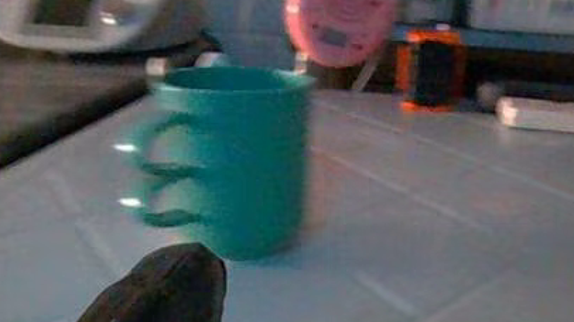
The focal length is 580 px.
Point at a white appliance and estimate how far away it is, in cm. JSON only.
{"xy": [135, 0], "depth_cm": 80.4}
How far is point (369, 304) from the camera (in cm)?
28.2
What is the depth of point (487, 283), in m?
0.31
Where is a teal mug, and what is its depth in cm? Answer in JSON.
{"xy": [222, 151], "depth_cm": 27.2}
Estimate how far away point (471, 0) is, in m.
0.71
